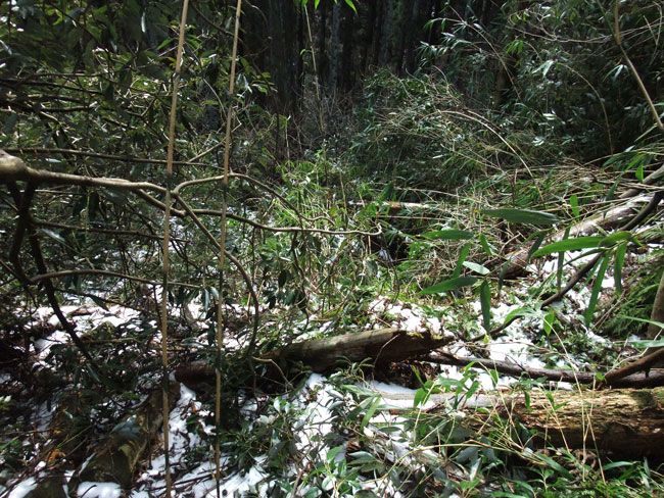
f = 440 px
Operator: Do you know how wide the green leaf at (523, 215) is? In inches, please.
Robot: To grasp the green leaf at (523, 215), the gripper must open about 1.3 in.
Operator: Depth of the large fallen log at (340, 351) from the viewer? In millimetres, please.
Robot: From the lens, the large fallen log at (340, 351) is about 2091 mm away.
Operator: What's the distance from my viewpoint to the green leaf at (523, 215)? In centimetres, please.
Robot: The green leaf at (523, 215) has a depth from the camera of 109.8 cm.
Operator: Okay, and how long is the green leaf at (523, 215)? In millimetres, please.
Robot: The longest measurement of the green leaf at (523, 215) is around 192 mm.
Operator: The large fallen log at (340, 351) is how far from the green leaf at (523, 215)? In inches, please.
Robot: The Euclidean distance from the green leaf at (523, 215) to the large fallen log at (340, 351) measures 48.3 in.
